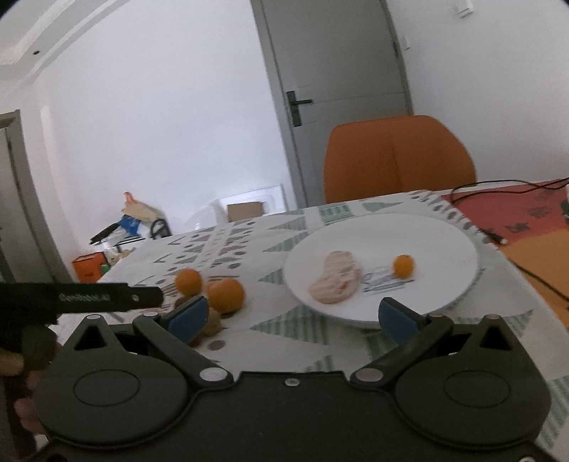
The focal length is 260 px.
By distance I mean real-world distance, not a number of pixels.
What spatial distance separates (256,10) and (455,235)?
178.0cm

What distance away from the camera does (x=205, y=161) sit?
5.466 feet

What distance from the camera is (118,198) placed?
5.862 ft

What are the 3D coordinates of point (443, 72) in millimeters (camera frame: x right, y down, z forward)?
(721, -776, 939)

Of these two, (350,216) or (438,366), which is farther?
(350,216)

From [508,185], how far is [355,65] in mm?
1318

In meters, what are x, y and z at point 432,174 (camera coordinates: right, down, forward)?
(0.414, -0.179, 0.693)

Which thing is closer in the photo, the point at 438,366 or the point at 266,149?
the point at 438,366

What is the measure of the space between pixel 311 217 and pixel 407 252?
0.22 m

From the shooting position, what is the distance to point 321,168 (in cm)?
164.5

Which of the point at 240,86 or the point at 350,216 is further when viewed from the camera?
the point at 240,86

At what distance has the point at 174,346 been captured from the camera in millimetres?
66

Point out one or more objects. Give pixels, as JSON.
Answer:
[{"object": "dark cable", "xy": [498, 185]}]

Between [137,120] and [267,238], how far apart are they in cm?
175.6

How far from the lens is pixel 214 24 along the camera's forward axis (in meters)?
1.28

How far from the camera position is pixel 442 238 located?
26.8 cm

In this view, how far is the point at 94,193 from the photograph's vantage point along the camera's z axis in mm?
1774

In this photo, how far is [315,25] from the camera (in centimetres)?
127.2
